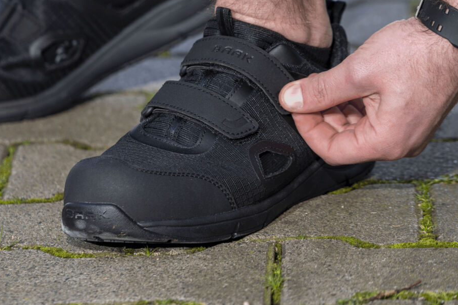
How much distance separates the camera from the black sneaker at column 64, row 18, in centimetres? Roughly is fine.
From the lens, the black sneaker at column 64, row 18 is about 81 centimetres away.
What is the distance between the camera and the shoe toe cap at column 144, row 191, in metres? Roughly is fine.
Relative to the camera, the shoe toe cap at column 144, row 191 sits at a depth of 0.64 metres.
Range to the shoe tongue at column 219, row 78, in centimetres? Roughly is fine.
The range from the camera to the shoe tongue at column 219, row 78 is 67 centimetres.
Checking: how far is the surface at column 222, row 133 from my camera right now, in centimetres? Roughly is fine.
From where the picture was taken, the surface at column 222, row 133 is about 66 centimetres away.
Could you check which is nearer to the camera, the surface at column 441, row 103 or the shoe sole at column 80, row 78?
Between the shoe sole at column 80, row 78 and the surface at column 441, row 103, the nearer to the camera turns out to be the surface at column 441, row 103.
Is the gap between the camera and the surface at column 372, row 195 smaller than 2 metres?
yes
